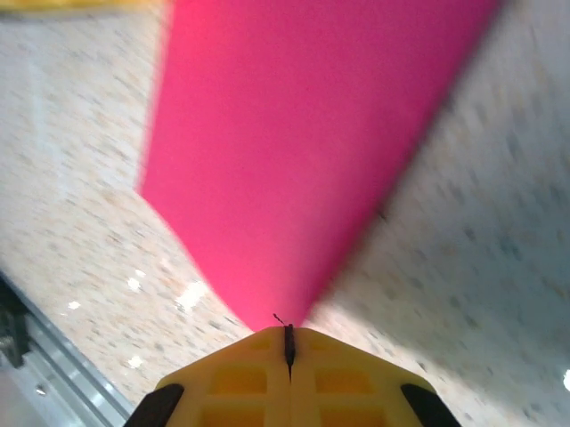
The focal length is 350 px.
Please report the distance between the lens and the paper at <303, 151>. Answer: approx. 9.9 cm
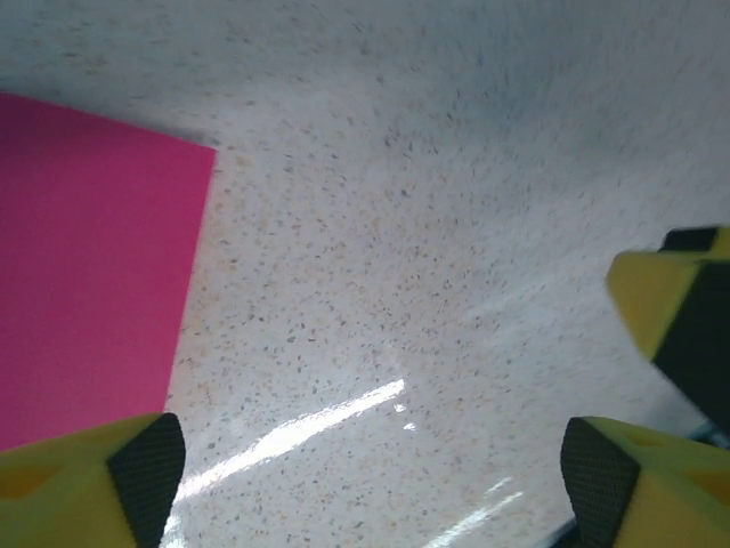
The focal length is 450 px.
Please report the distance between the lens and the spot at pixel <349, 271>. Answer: approx. 26.3 cm
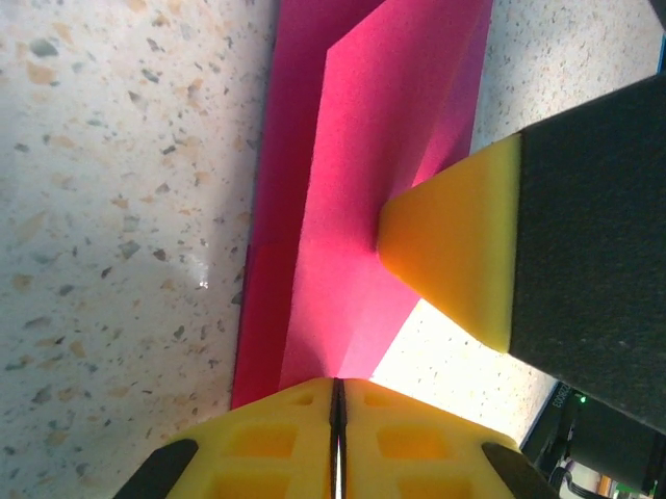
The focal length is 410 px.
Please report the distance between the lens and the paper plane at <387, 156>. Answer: approx. 9.5 cm
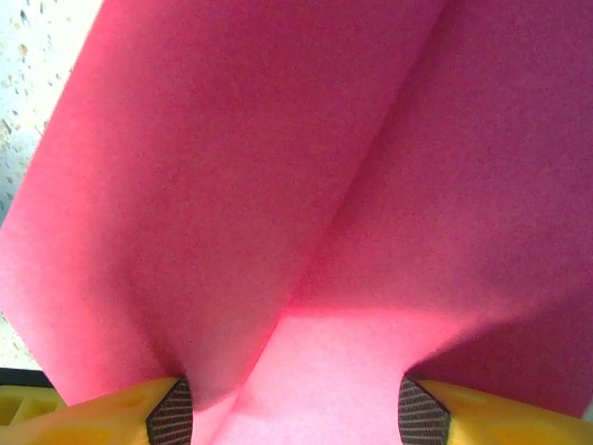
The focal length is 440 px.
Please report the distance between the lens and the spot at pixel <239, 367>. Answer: approx. 8.8 cm
